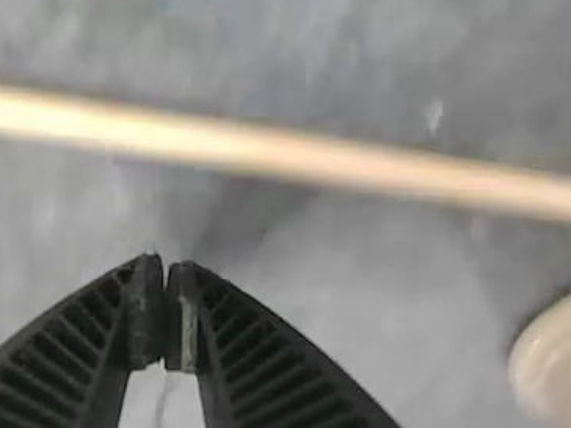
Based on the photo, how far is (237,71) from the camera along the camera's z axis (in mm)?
111

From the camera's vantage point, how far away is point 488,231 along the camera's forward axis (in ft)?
0.436

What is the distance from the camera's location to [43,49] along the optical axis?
10.7cm

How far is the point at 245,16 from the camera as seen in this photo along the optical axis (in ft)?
0.346

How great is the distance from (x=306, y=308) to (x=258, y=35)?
59 mm

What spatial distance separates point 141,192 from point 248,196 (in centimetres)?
1.9

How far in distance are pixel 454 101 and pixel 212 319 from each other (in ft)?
0.169

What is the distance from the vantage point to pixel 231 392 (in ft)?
0.326

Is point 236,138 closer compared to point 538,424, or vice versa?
point 236,138

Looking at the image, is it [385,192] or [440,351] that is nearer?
[385,192]

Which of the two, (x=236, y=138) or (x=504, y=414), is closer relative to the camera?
(x=236, y=138)

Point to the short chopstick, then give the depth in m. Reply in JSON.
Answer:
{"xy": [174, 141], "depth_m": 0.117}

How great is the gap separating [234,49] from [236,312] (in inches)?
1.64

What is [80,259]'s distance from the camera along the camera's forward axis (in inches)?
5.22

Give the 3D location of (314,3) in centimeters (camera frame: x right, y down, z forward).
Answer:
(0.4, -3.1, 10.5)

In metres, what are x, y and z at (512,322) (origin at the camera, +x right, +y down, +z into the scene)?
(0.043, 0.021, 0.147)

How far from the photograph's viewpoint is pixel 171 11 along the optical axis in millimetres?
104

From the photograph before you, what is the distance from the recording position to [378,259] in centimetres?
13.6
